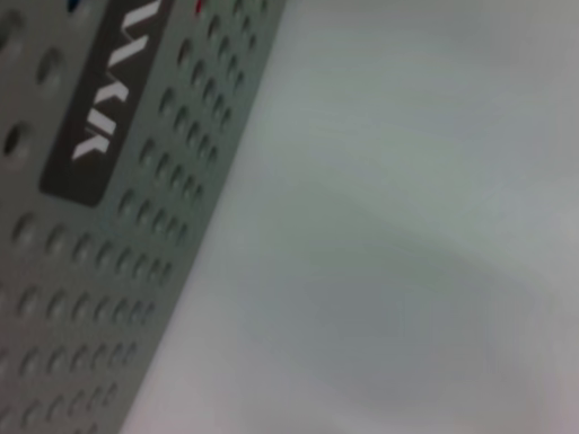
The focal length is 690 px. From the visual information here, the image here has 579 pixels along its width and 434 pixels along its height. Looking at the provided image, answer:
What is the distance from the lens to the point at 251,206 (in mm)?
205

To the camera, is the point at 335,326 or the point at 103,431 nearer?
the point at 103,431

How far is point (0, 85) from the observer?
8.3 centimetres

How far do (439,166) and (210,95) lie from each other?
77mm

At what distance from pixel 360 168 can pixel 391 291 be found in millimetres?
38

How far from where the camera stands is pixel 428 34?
0.209m

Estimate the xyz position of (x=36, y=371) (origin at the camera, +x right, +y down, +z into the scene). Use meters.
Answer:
(-0.043, 0.026, 0.120)

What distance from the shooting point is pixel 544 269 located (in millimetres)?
196

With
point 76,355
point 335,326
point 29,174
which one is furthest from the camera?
point 335,326

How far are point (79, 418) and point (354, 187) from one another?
99mm

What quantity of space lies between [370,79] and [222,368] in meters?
0.097

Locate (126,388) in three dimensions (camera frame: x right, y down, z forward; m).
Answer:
(-0.041, 0.043, 0.176)

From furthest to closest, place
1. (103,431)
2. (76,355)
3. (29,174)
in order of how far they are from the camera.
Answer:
(103,431)
(76,355)
(29,174)

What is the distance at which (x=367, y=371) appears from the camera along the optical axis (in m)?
0.196

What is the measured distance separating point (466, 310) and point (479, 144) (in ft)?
0.161

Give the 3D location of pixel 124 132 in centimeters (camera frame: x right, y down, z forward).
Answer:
(-2.8, -1.5, 11.9)

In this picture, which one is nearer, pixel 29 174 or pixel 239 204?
pixel 29 174

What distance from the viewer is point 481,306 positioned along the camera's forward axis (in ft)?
0.643

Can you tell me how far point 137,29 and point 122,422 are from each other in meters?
0.113

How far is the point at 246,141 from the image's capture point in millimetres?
208

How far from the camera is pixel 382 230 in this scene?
201 mm

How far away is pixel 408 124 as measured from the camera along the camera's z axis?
0.206 m

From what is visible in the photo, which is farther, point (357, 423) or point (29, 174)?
point (357, 423)
